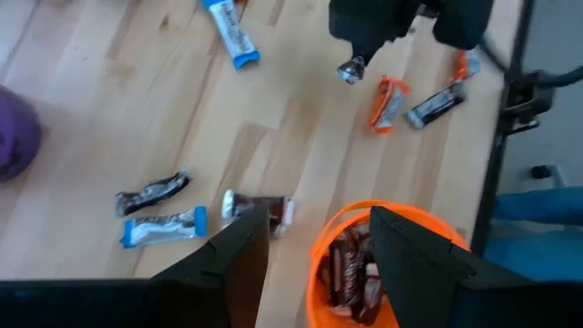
Q1. Give me the range from the camera to the spot at (559, 204). Give it in cm. Tell me briefly.
A1. Roughly 91.2 centimeters from the viewpoint.

Q2. Give me the range from the camera to the spot at (203, 143). Give it in cm. Tell me briefly.
A2. Roughly 34.5 centimeters from the viewpoint.

Q3. Give me the range from the camera to the spot at (260, 69). Give it in cm. Tell me briefly.
A3. Roughly 36.3 centimeters from the viewpoint.

Q4. Give me the range from the camera to the spot at (548, 145). Give it in cm. Tell me briefly.
A4. Roughly 132.9 centimeters from the viewpoint.

